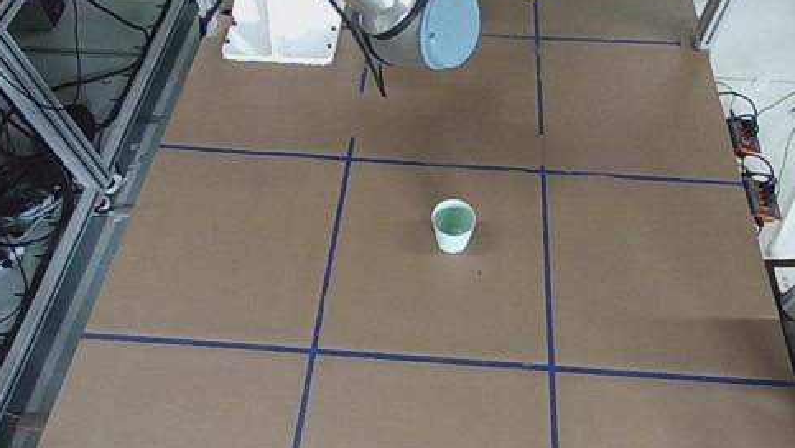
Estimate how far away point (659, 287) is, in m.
1.089
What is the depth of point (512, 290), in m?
1.086
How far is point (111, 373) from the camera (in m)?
1.001
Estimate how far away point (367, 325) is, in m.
1.047
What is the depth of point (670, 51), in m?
1.440
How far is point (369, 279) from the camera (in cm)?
109.8
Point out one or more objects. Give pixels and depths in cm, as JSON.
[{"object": "orange black connector block", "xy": [759, 178], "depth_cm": 129.5}]
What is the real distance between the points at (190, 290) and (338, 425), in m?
0.364
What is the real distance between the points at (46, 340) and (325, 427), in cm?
137.9
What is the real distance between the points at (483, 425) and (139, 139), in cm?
191.6
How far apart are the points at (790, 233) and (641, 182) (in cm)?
34.0
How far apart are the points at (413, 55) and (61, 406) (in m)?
0.788
